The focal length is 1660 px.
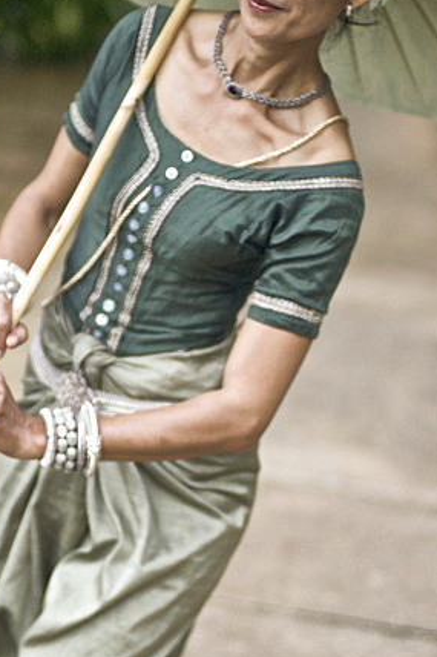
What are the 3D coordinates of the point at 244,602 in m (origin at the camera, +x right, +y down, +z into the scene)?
(0.06, 0.64, 3.85)

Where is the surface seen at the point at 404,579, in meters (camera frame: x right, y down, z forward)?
(0.45, 0.61, 4.04)

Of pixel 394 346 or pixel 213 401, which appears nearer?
pixel 213 401

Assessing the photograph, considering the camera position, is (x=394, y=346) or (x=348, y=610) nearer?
(x=348, y=610)

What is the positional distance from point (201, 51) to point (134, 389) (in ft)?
1.50

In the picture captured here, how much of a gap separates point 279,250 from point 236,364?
0.15 m

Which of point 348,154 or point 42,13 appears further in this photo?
point 42,13

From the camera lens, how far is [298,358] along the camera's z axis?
2122mm

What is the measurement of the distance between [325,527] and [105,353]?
2124 mm

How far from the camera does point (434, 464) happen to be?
15.7 feet

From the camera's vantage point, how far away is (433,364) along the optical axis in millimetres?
5626

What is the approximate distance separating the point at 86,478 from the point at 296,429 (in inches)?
104

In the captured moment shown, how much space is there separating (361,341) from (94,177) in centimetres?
375

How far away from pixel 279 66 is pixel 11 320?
485mm

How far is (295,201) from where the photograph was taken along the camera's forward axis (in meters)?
2.11

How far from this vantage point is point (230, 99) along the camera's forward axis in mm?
2165

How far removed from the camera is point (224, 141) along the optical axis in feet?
7.03

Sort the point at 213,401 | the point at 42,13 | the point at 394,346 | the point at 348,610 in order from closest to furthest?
the point at 213,401 → the point at 348,610 → the point at 394,346 → the point at 42,13

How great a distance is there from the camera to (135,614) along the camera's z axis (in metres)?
2.24

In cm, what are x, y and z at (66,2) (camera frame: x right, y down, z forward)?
(-91, -195, 1000)

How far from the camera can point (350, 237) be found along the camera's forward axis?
7.00 feet

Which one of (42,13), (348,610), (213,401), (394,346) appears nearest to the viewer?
(213,401)

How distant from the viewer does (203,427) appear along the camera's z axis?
82.6 inches
